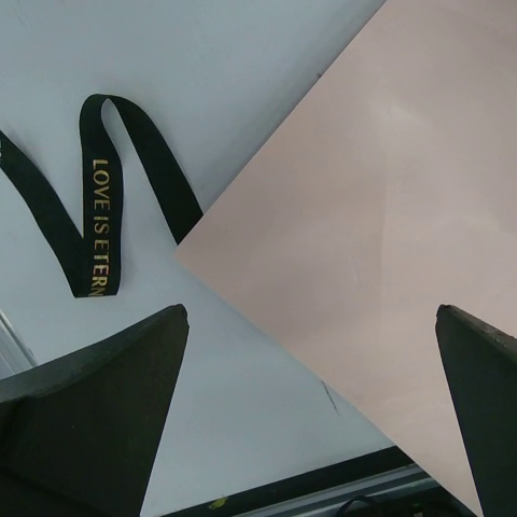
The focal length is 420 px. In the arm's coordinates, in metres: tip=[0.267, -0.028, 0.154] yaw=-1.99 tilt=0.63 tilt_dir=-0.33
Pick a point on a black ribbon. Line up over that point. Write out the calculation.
Black ribbon: at (97, 205)
Where the gripper would land: (328, 237)
Offset right in the picture ~ -0.154 m
Offset up in the picture ~ 0.021 m
Picture right, in the arm's axes = (cos(yaw), sin(yaw)) = (cos(-1.99), sin(-1.99)) = (-0.407, -0.913)
Picture up, in the arm's axes = (-sin(yaw), cos(yaw)) = (0.913, -0.407)
Move = offset right * picture right + offset up * picture up = -0.154 * (-0.407, -0.913) + 0.021 * (0.913, -0.407) = (0.082, 0.132) m
New position = tip + move = (0.267, -0.028) + (0.082, 0.132) = (0.349, 0.104) m
Distance to move = sqrt(0.082**2 + 0.132**2) = 0.155 m
Lined up to begin with (within 0.02 m)? 0.155 >= 0.02, so no
